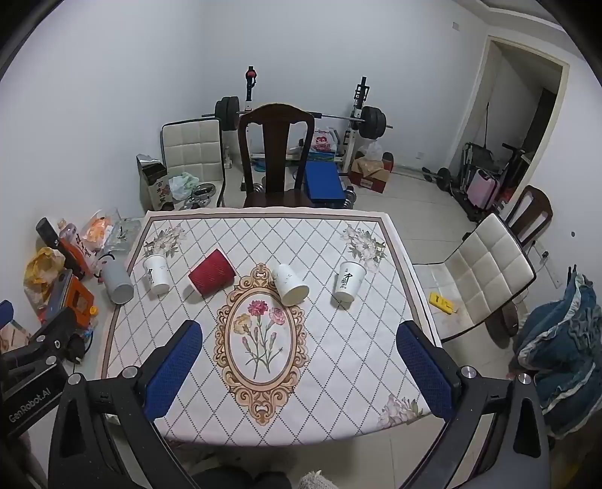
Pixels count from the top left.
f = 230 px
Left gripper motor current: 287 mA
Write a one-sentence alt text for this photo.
Two robot arms reach over a patterned table with several cups on it, in a white-walled room with chairs and a barbell.
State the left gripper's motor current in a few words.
287 mA
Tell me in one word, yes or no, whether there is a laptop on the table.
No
Tell me: the spot at pixel (199, 316) or the spot at pixel (386, 281), which is nearer the camera?
spot at pixel (199, 316)
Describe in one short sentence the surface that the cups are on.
The cups are on a table covered with a white cloth that has a diamond pattern and a floral design in the middle.
Say how far the white padded chair located at (482, 271) is from the barbell rack located at (349, 143). In centimetres, please. Number only.
170.4
Find how much deeper the barbell rack located at (349, 143) is than the white padded chair located at (482, 271) in this image. In centimetres, please. Number only.
119.8
